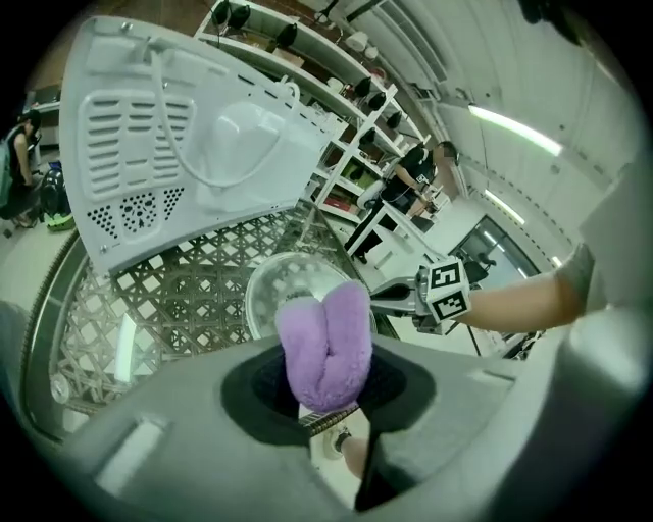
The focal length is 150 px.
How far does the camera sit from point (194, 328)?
149 millimetres

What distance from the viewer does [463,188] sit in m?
3.467

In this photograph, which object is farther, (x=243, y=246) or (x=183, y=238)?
(x=243, y=246)

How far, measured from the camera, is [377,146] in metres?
2.222

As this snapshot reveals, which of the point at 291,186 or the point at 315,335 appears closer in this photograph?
the point at 315,335

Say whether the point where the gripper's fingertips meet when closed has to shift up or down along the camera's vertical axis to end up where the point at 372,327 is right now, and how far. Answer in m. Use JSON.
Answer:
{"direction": "down", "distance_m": 0.094}

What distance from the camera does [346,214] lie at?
2.576m

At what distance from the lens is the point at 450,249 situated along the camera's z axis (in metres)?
4.446

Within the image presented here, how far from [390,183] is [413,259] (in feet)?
2.605

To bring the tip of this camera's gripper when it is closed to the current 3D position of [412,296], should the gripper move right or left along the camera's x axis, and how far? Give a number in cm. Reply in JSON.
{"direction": "right", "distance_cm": 16.3}

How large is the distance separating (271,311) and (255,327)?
42 mm

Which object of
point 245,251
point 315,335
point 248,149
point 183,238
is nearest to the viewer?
point 315,335

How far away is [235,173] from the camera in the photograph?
169 millimetres

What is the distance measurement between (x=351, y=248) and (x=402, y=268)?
59.2 centimetres

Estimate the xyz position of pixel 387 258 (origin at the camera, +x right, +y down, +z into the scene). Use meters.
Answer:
(0.822, 0.016, 1.992)

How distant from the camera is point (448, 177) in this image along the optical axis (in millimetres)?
3412

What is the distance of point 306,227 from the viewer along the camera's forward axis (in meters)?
0.478

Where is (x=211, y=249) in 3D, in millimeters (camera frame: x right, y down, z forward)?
(-208, -15, 244)

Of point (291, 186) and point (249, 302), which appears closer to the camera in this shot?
point (249, 302)

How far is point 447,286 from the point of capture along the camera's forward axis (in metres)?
0.209

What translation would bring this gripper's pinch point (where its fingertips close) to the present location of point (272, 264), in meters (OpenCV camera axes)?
(-0.104, -0.040, 0.162)

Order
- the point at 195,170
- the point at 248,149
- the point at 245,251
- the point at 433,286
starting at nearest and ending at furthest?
the point at 195,170
the point at 248,149
the point at 433,286
the point at 245,251

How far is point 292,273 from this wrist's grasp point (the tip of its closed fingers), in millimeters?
203

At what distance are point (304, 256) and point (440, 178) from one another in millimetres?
4865

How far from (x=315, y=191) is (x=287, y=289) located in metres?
2.120

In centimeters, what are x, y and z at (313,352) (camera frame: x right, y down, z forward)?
(-0.7, 5.1, 7.5)

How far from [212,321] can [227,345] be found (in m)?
0.037
